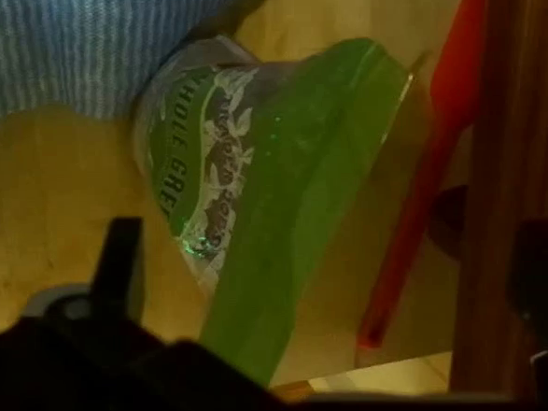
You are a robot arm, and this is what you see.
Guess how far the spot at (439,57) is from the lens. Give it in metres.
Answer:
About 0.459 m
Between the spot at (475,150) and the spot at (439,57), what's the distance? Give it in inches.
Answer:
About 5.2 in
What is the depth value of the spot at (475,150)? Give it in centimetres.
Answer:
About 34.6 cm
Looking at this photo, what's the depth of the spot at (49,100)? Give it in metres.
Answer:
About 0.347 m
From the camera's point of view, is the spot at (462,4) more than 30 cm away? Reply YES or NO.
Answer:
YES
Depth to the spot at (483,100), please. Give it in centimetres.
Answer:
About 33.3 cm
